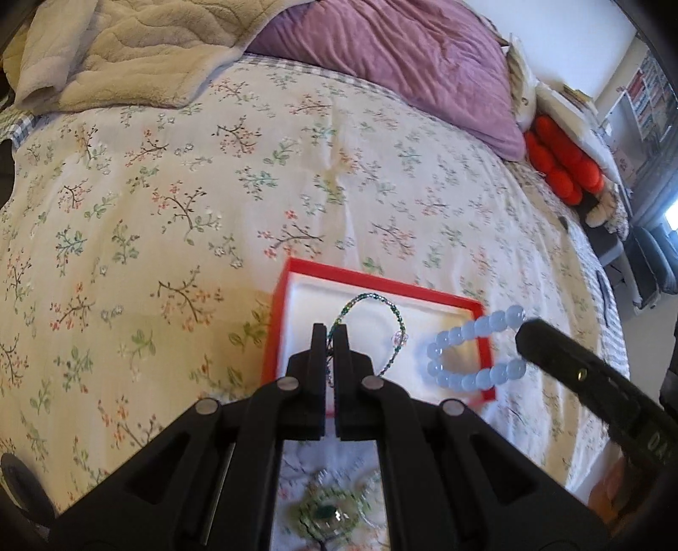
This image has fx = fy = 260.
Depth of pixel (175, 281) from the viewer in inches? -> It's roughly 6.9 inches from the lens.
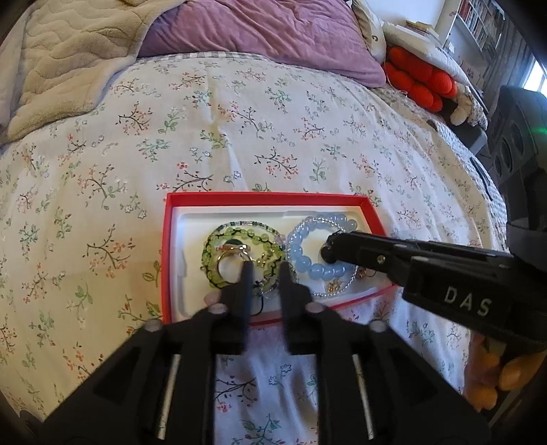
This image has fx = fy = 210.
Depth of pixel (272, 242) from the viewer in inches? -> It's roughly 6.1 inches from the lens.
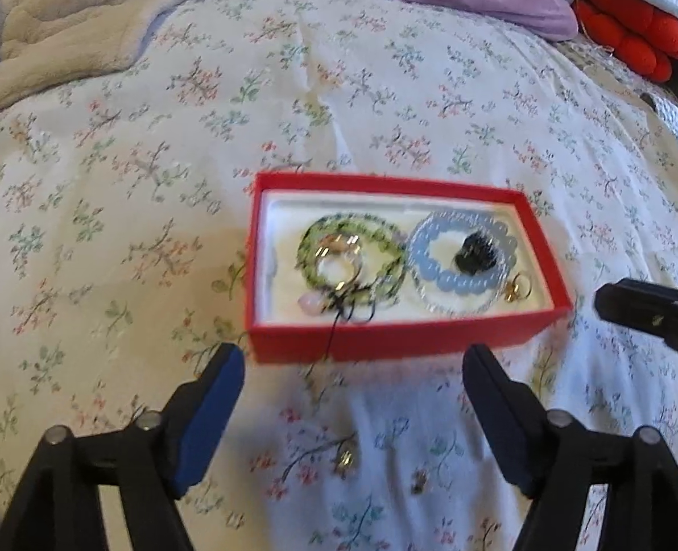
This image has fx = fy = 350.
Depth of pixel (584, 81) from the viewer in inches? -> It's roughly 15.3 inches from the lens.
